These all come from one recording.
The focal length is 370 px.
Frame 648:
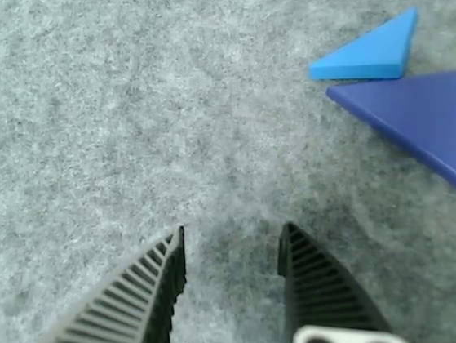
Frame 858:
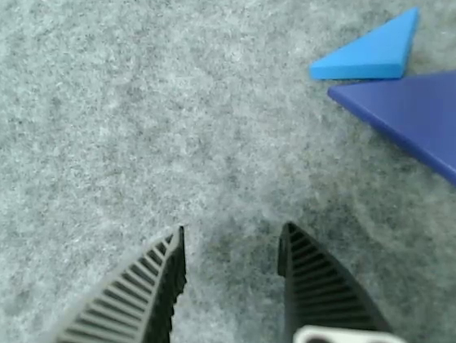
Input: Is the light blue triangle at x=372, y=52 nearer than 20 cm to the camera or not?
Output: yes
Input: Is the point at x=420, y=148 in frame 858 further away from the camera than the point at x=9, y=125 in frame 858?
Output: no
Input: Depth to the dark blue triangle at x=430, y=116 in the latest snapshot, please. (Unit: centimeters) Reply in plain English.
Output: Along the camera's viewing axis, the dark blue triangle at x=430, y=116 in the latest snapshot is 13.7 cm out.
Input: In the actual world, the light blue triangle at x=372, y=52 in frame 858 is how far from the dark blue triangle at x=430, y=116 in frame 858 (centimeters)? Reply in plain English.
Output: The dark blue triangle at x=430, y=116 in frame 858 lies at a distance from the light blue triangle at x=372, y=52 in frame 858 of about 3.1 cm.
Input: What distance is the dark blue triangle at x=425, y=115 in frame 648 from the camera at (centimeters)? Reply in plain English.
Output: The depth of the dark blue triangle at x=425, y=115 in frame 648 is 13.6 cm.
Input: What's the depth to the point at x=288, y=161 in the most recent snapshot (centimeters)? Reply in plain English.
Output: The z-distance from the camera to the point at x=288, y=161 in the most recent snapshot is 15.3 cm.
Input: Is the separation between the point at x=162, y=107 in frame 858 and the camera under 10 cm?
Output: no
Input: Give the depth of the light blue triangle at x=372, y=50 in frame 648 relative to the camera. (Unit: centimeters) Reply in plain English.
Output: From the lens, the light blue triangle at x=372, y=50 in frame 648 is about 14.0 cm away.
